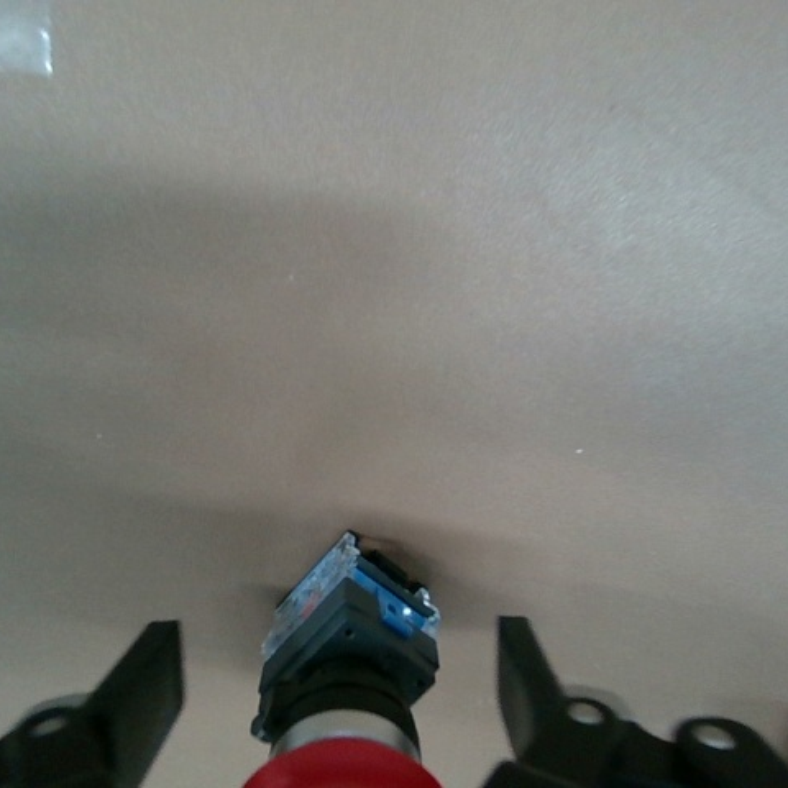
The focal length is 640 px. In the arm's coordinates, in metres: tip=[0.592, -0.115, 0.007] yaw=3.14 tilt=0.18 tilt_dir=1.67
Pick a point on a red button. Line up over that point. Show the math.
Red button: pixel (342, 657)
Spot straight below the gripper: (343, 604)
Offset right in the image ~ 0.002 m
Offset up in the image ~ 0.010 m (measured parallel to the ground, though from here the point appears below the landing spot)
Image right, in the arm's axes = (cos(yaw), sin(yaw)) = (cos(3.14), sin(3.14)) = (-1.000, 0.002)
Image up, in the arm's axes = (-sin(yaw), cos(yaw)) = (-0.002, -1.000)
Move = offset right * image right + offset up * image up = 0.002 * (-1.000, 0.002) + 0.010 * (-0.002, -1.000) = (-0.002, -0.010) m
New position = tip + move = (0.592, -0.115) + (-0.002, -0.010) = (0.590, -0.125) m
Length of the move = sqrt((-0.002)**2 + (-0.010)**2) = 0.010 m
Lined up before moving (within 0.02 m)? 0.010 < 0.02, so yes
